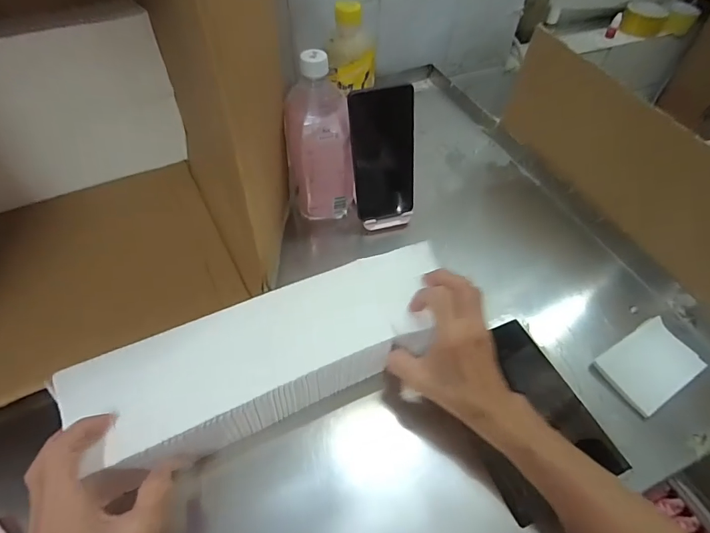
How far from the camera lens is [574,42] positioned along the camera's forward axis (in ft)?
3.37

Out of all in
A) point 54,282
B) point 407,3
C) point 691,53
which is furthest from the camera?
point 691,53

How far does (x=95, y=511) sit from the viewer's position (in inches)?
10.84

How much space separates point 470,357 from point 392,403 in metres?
0.11

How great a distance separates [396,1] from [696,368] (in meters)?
0.66

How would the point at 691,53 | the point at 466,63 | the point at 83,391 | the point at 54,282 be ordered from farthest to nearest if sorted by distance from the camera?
the point at 691,53 > the point at 466,63 > the point at 54,282 > the point at 83,391

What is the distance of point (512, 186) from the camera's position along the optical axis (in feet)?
2.05

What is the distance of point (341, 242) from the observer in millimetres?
585

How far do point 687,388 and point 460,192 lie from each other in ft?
1.17

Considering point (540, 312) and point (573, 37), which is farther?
point (573, 37)

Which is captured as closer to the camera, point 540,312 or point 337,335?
point 337,335

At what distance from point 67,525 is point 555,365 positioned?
44.4cm

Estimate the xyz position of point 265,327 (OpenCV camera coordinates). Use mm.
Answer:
(-87, 60, 403)

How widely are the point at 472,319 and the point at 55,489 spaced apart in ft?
1.09

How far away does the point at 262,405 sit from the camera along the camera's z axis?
0.36m

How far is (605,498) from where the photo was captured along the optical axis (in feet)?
1.04

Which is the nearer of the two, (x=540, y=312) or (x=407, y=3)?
(x=540, y=312)

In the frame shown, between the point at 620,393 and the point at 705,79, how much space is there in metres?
0.97

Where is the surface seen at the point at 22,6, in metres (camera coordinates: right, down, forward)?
(-0.415, -0.323, 0.533)

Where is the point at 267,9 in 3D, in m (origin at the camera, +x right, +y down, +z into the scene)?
(-0.084, -0.247, 0.413)

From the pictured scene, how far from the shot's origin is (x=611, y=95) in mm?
489

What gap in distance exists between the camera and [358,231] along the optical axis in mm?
587

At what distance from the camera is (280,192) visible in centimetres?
51.6
